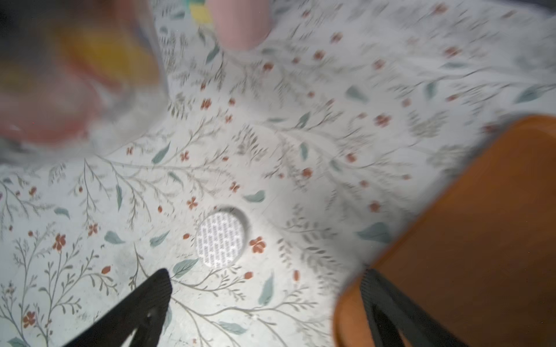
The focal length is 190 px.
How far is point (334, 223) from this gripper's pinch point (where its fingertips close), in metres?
0.129

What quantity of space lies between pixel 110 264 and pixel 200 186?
5.17 inches

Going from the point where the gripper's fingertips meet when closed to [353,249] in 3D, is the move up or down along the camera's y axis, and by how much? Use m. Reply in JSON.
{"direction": "down", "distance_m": 0.023}

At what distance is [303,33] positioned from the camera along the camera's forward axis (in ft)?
0.993

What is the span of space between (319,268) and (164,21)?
464mm

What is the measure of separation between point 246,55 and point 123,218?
27.5 centimetres

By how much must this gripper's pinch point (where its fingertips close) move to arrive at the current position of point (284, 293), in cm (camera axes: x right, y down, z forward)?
(1.4, 6.2, 9.6)

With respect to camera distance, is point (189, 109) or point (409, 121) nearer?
point (409, 121)

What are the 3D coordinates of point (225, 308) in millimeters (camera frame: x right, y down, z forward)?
(-43, 129, 194)

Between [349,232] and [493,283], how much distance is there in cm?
11.9

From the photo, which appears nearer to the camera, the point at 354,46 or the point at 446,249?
the point at 446,249

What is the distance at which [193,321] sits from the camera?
7.66 inches

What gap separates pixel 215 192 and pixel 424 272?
8.80 inches

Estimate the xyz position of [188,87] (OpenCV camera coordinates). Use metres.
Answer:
(-0.124, -0.120, 0.301)

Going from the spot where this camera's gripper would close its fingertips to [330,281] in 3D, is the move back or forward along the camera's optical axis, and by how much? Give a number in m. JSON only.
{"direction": "forward", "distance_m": 0.093}

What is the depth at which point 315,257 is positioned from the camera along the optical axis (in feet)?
0.648

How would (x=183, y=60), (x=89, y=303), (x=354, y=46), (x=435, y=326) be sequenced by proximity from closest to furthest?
(x=435, y=326) < (x=89, y=303) < (x=354, y=46) < (x=183, y=60)

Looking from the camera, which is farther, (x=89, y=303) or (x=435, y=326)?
(x=89, y=303)

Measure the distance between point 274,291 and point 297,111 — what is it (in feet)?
0.654

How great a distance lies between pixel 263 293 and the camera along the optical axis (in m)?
0.194

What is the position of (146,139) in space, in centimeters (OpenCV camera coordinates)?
(-17.6, -4.1, 28.0)

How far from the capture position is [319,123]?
24.7 centimetres

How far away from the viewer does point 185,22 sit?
13.95 inches

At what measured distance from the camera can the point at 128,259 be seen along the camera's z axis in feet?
0.740

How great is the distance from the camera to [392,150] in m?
0.222

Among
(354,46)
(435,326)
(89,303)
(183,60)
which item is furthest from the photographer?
(183,60)

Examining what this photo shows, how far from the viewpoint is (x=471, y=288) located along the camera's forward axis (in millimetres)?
168
